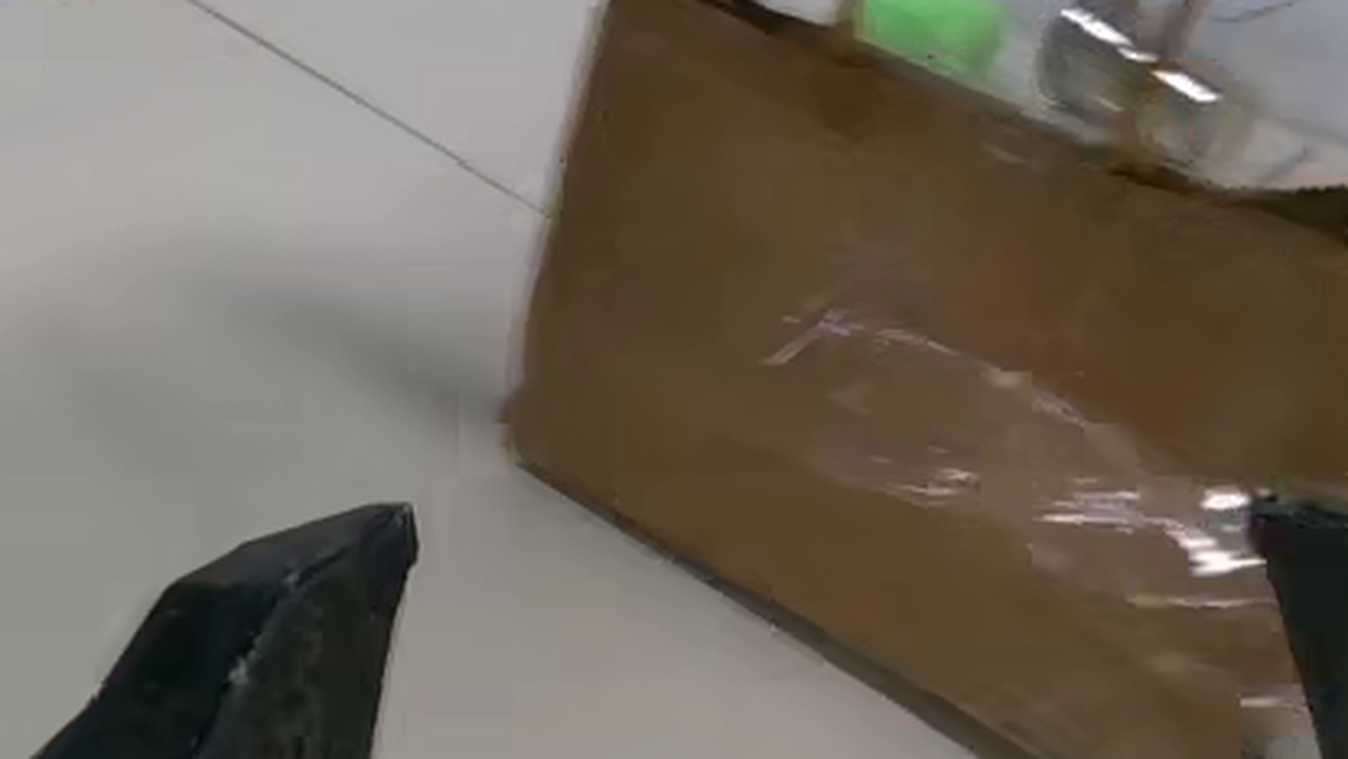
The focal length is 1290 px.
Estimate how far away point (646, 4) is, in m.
0.308
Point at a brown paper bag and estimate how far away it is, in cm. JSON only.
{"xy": [949, 376], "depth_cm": 29.3}
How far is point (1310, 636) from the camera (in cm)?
9.5
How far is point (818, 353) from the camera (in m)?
0.305
